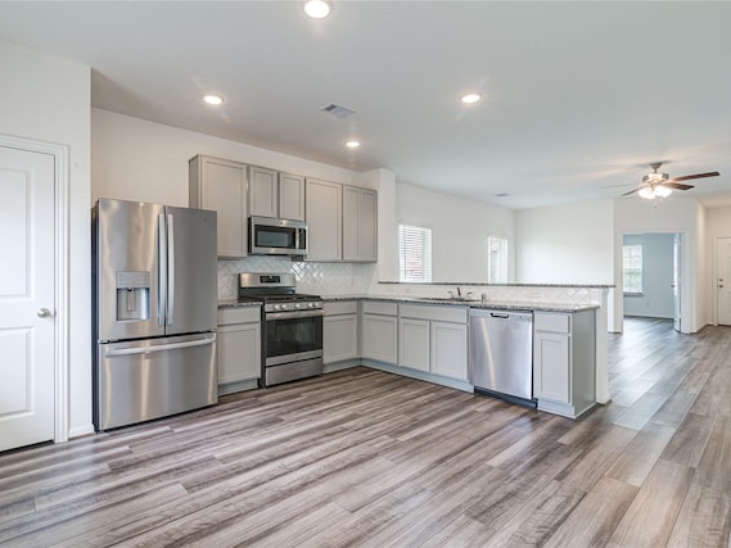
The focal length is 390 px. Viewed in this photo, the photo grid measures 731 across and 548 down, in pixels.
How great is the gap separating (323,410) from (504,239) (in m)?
7.08

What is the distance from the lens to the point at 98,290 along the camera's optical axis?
284 cm

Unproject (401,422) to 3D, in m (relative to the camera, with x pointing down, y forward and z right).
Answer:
(1.21, 3.19, 0.28)

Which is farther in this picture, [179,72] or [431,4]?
[179,72]

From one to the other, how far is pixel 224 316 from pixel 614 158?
520 cm

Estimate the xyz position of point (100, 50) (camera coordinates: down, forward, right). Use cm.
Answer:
(-152, 260, -181)

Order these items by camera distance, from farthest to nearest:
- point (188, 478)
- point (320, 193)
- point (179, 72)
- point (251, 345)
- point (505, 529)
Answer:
point (320, 193) → point (251, 345) → point (179, 72) → point (188, 478) → point (505, 529)

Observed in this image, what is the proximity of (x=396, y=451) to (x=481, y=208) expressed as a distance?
6728 mm

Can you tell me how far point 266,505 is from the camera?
6.70 feet

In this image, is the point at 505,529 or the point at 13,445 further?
the point at 13,445

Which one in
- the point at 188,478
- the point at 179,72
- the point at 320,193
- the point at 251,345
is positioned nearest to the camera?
the point at 188,478

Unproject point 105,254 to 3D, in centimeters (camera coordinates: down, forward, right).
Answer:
(-14, 285, -194)

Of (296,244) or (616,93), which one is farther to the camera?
(296,244)

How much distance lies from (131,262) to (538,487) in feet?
10.4

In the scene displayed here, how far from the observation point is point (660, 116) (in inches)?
150

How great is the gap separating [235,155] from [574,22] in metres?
3.42

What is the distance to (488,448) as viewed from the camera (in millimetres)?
2754

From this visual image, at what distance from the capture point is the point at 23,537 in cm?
174

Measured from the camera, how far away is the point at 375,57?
2.71 metres

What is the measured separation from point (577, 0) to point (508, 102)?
1.27 m

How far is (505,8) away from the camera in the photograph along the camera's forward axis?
2238 millimetres

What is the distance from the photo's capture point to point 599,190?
7.25 metres

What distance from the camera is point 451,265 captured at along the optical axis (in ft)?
25.0
